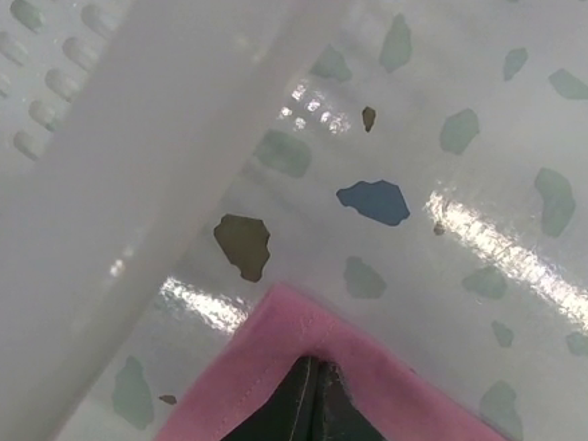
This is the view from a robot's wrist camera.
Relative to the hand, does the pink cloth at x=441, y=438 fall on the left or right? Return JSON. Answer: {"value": "right"}
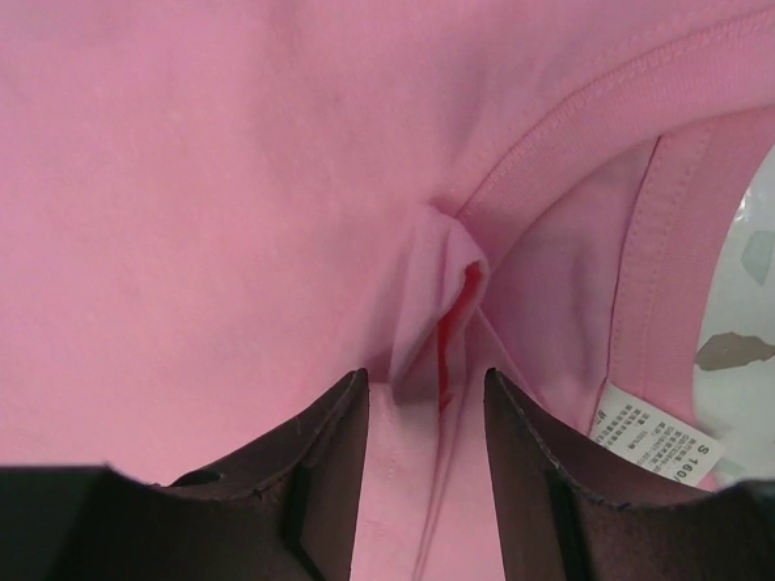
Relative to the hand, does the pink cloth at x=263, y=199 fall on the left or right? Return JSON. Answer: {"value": "left"}
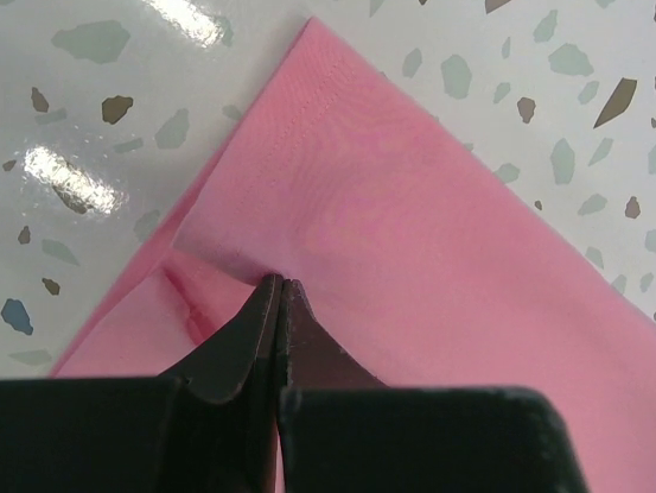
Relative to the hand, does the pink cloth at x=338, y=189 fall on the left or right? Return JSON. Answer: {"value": "right"}
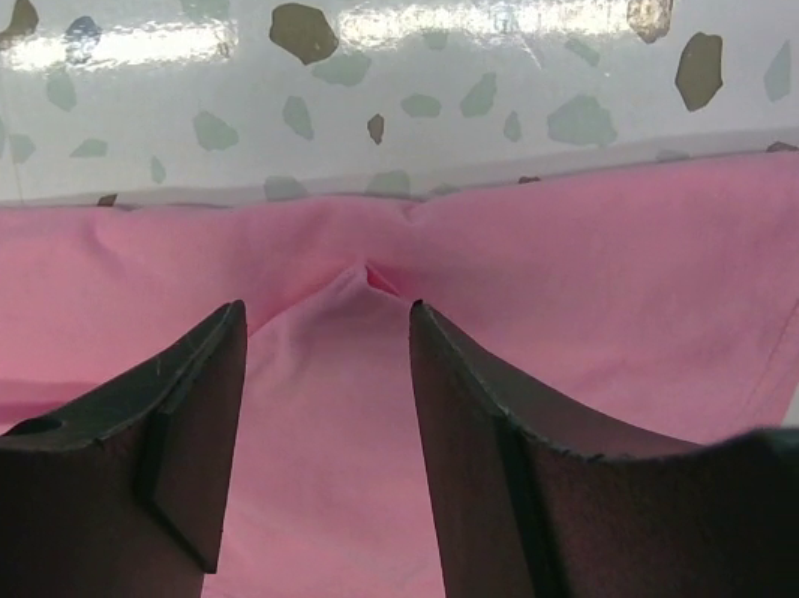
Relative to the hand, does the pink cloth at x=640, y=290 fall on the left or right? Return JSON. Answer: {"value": "right"}
